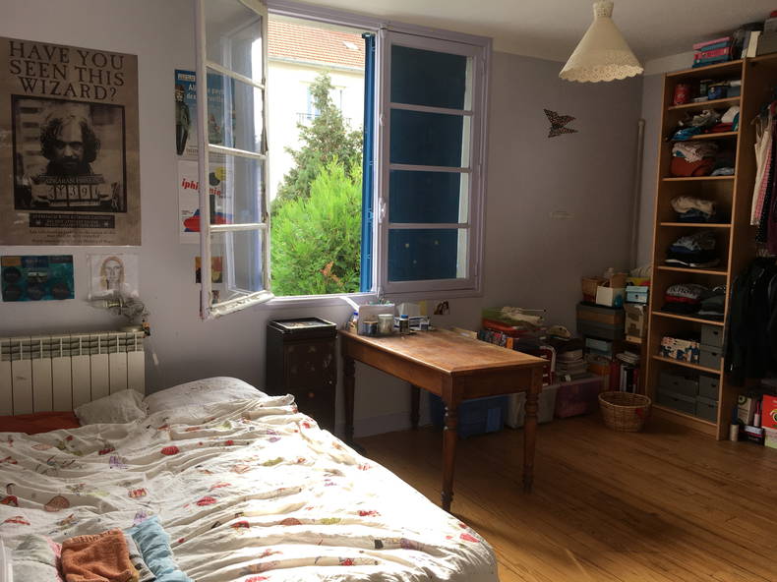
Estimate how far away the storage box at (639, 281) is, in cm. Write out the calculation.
Opposite edges: (626, 282), (650, 283)
Actual size ≈ 15.8 cm
Apparent size = √((650 − 626)² + (283 − 282)²) = 24 px
Focal length ≈ 650 px
Depth = focal length × actual size ÷ apparent size = 650 × 15.8 ÷ 24 = 427.9 cm
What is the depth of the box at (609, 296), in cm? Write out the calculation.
Opposite edges: (595, 296), (623, 296)
Actual size ≈ 19.6 cm
Apparent size = 623 − 595 = 28 px
Depth = focal length × actual size ÷ apparent size = 650 × 19.6 ÷ 28 = 455.0 cm
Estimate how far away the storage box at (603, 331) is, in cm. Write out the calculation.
Opposite edges: (577, 329), (623, 332)
Actual size ≈ 31.6 cm
Apparent size = √((623 − 577)² + (332 − 329)²) = 46 px
Depth = focal length × actual size ÷ apparent size = 650 × 31.6 ÷ 46 = 446.5 cm
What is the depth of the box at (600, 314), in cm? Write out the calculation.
Opposite edges: (576, 311), (623, 317)
Actual size ≈ 32.3 cm
Apparent size = √((623 − 576)² + (317 − 311)²) = 47 px
Depth = focal length × actual size ÷ apparent size = 650 × 32.3 ÷ 47 = 446.7 cm
